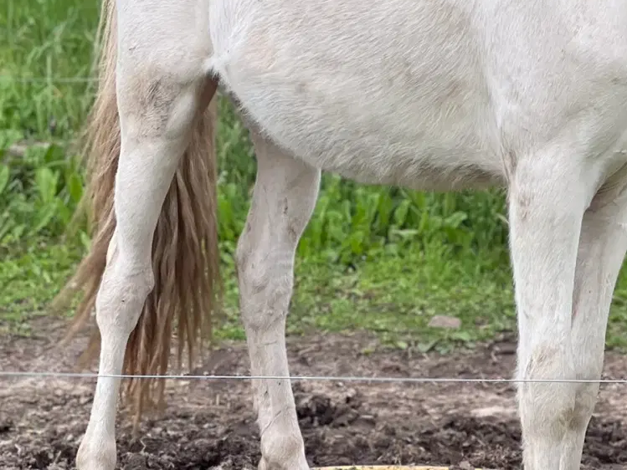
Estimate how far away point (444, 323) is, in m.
5.09
